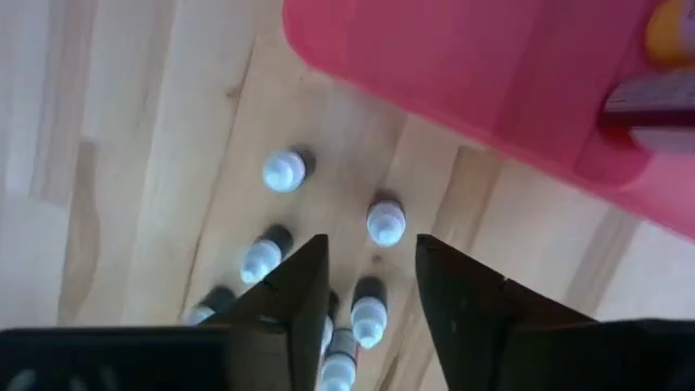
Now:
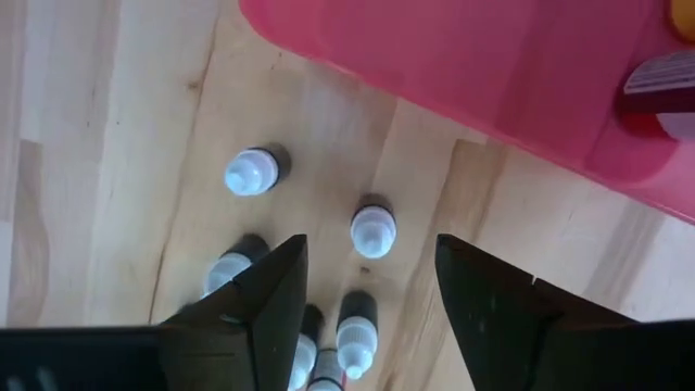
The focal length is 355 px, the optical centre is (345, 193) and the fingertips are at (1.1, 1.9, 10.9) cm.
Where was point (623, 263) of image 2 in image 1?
[604, 260]
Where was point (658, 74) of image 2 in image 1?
[635, 92]
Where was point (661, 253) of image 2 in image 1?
[637, 253]
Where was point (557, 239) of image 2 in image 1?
[547, 237]
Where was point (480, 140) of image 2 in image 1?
[481, 147]
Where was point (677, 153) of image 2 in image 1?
[651, 164]
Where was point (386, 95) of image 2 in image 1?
[399, 105]
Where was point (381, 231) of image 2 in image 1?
[393, 223]
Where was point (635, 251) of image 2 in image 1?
[615, 250]
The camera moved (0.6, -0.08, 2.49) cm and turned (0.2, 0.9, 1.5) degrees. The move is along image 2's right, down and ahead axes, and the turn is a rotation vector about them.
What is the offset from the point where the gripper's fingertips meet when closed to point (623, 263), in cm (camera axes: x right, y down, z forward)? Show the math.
Same point in image 1: (604, 260)
Lens distortion: small
Without the rotation = (604, 260) rotated by (-0.2, -0.9, -1.5) degrees = (597, 254)
Disparity in x = 597 - 623 = -26 px
Pixels from centre = 597 - 345 = 252 px
Depth = (focal length * move right - pixels from centre * move ahead) / disparity = (355 * 0.6 - 252 * 2.49) / (-26) = (213 - 627.48) / (-26) = -414.48 / (-26) = 15.9 cm
Right of the camera ≈ 12.7 cm
Down from the camera ≈ 3.2 cm
From the fingertips = (right, down, depth) - fingertips = (12.7, 3.2, 15.9) - (1.1, 1.9, 10.9) = (11.6, 1.3, 5.0) cm
Would the fingertips close on that exact spot? no
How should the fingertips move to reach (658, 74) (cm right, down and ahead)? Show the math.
Same point in image 1: (635, 92)
Lens distortion: small
Without the rotation = (635, 92) rotated by (-0.2, -0.9, -1.5) degrees = (623, 87)
Disparity in x = 623 - 658 = -35 px
Pixels from centre = 623 - 345 = 278 px
Depth = (focal length * move right - pixels from centre * move ahead) / disparity = (355 * 0.6 - 278 * 2.49) / (-35) = (213 - 692.22) / (-35) = -479.22 / (-35) = 13.7 cm
Right of the camera ≈ 12.3 cm
Down from the camera ≈ -4.7 cm
From the fingertips = (right, down, depth) - fingertips = (12.3, -4.7, 13.7) - (1.1, 1.9, 10.9) = (11.2, -6.6, 2.8) cm
Would the fingertips close on that exact spot? no
